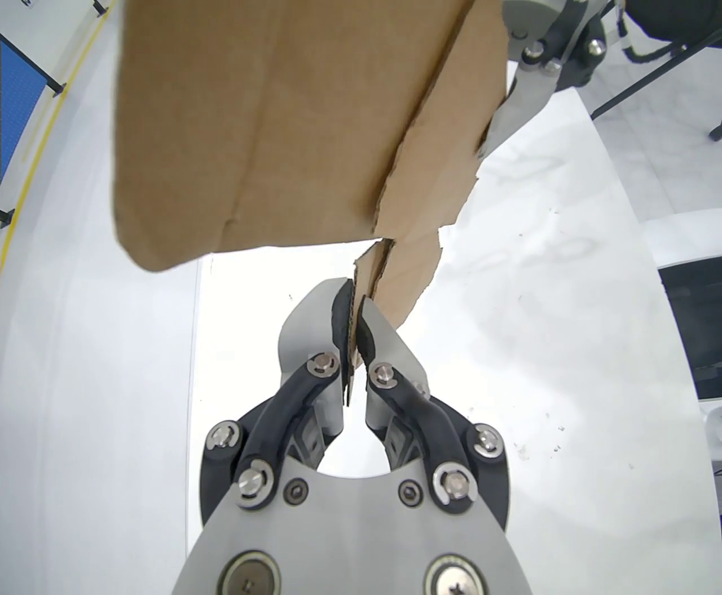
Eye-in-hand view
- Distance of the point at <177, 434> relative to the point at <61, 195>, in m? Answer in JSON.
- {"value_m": 1.854}
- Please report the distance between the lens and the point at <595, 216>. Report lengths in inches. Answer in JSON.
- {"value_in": 12.5}
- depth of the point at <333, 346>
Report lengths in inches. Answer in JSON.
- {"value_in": 3.9}
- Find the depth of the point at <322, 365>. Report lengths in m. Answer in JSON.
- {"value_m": 0.089}
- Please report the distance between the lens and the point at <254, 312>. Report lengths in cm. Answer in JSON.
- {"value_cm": 37.4}
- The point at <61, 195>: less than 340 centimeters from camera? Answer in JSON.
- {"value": true}
